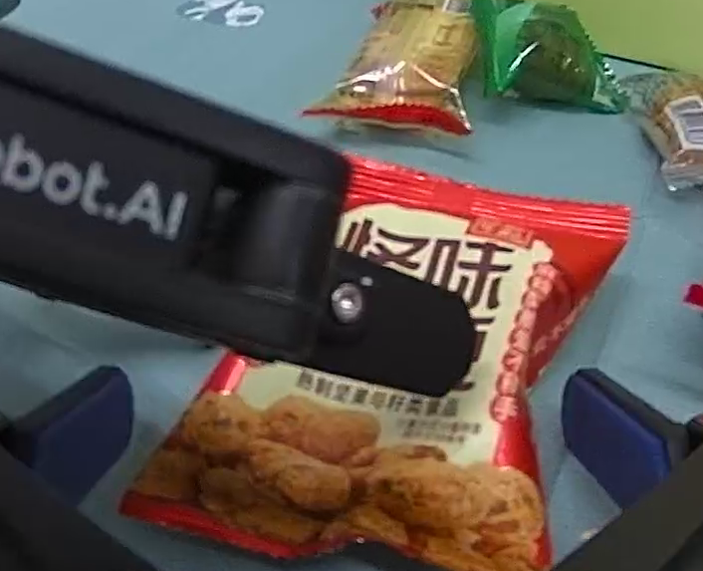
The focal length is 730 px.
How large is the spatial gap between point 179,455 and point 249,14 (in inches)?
10.50

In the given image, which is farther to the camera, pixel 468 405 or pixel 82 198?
pixel 468 405

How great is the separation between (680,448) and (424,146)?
0.18 m

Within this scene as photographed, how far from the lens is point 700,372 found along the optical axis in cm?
17.7

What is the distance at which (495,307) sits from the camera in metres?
0.15

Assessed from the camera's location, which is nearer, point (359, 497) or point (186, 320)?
point (186, 320)

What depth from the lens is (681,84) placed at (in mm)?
230

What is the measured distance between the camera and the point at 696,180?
0.21 m

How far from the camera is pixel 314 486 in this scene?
13.8 centimetres

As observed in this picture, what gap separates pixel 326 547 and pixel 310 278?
7.9cm

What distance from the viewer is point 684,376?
176mm

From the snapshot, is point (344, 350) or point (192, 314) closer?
point (192, 314)

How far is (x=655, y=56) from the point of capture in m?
0.29

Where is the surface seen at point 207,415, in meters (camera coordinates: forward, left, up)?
(0.147, 0.029, -0.026)

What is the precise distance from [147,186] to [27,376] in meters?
0.15

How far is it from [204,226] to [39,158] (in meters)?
0.02

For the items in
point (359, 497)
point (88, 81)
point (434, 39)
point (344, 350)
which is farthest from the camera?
point (434, 39)

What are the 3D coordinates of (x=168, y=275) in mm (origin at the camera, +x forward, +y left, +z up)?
(68, 17, 1)

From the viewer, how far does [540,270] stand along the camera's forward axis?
0.517 ft

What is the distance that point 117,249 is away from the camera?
2.56 inches

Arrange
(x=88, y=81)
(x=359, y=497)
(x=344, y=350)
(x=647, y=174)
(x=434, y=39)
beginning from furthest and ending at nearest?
1. (x=434, y=39)
2. (x=647, y=174)
3. (x=359, y=497)
4. (x=344, y=350)
5. (x=88, y=81)

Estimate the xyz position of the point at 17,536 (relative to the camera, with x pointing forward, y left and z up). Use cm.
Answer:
(6.5, 3.3, -2.5)

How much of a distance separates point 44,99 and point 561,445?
13.9 centimetres
